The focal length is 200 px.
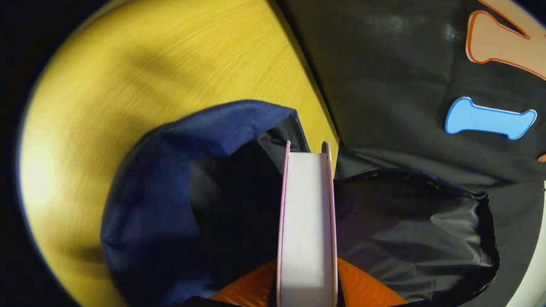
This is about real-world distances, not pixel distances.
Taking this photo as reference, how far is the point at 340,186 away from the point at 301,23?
0.339m

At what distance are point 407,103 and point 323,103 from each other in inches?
8.88

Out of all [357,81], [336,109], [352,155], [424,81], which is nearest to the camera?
[424,81]

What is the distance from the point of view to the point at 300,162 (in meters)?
0.146

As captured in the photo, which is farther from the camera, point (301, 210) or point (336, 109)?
point (336, 109)

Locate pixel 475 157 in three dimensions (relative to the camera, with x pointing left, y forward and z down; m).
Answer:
(-0.628, 0.373, -0.009)

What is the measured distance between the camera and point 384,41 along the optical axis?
250 mm

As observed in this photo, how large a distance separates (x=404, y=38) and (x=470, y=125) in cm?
31.8

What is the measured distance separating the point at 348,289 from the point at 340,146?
58.2 centimetres

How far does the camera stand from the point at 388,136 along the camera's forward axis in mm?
484

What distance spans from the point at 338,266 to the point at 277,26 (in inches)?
16.59

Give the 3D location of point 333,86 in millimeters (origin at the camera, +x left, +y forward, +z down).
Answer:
(-131, 417, -180)

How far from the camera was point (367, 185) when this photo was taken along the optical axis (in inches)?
9.17

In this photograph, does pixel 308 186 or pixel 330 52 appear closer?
pixel 308 186

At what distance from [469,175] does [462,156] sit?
154 millimetres

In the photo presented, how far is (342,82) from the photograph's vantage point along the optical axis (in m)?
0.394

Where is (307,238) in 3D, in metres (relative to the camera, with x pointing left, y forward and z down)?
(-0.019, 0.105, 0.056)

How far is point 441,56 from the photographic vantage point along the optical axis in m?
0.211

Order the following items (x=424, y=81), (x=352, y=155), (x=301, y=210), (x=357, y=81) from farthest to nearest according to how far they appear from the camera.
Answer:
1. (x=352, y=155)
2. (x=357, y=81)
3. (x=424, y=81)
4. (x=301, y=210)

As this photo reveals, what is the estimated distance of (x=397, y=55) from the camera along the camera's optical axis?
26.5cm

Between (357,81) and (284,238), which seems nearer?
(284,238)

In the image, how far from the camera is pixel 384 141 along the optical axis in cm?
50.6

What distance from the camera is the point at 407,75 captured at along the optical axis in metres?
0.294
